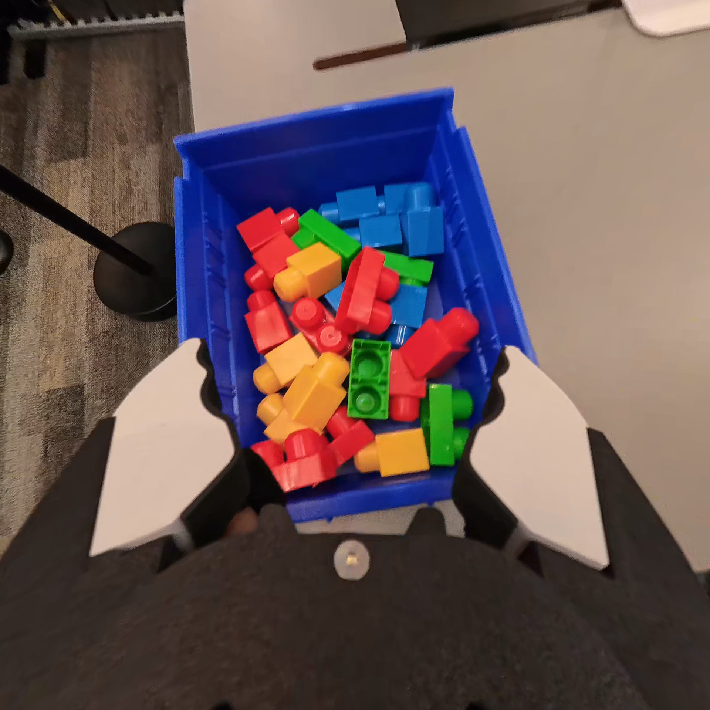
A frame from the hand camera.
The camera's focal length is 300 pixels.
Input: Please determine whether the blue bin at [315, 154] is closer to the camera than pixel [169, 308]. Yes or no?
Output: Yes
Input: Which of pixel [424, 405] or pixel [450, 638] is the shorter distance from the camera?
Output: pixel [450, 638]
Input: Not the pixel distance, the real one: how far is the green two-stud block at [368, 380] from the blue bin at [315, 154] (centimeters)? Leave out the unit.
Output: 19.5
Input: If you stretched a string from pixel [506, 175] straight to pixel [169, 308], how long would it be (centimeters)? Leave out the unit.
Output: 113.2
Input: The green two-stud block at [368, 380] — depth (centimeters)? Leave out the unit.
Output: 24.7
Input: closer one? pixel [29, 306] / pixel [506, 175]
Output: pixel [506, 175]
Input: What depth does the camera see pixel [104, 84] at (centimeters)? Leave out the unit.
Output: 136.1
